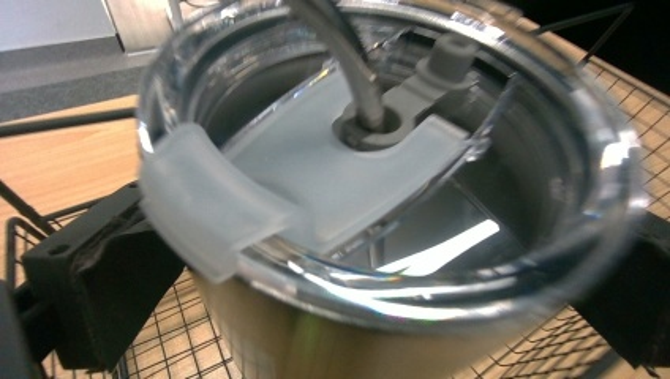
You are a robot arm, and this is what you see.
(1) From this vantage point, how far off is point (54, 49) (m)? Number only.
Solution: 1.386
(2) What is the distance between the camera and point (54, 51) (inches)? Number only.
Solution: 54.4
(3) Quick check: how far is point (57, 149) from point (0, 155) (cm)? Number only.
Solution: 3.6
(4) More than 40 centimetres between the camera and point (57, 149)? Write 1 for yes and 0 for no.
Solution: 0
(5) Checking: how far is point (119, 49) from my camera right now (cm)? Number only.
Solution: 143.8
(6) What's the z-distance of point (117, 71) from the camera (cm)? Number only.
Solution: 134.8
